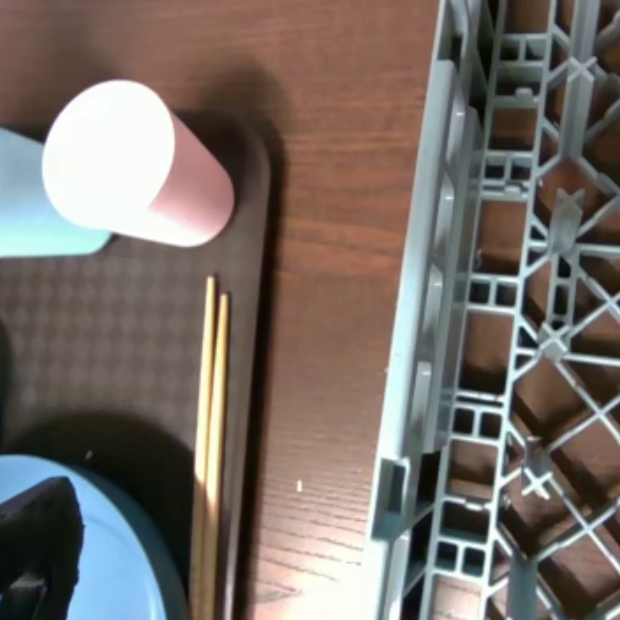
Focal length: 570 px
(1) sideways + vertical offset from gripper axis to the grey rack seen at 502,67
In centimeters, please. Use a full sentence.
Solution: You point straight at the grey rack after moving 6.5 cm right and 6.4 cm up.
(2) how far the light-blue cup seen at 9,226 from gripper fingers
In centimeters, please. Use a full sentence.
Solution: The straight-line distance between the gripper tips and the light-blue cup seen at 9,226 is 29.9 cm.
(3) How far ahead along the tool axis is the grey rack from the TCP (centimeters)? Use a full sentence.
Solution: The grey rack lies ahead of the gripper tips, along the gripper axis, by 26.4 cm.
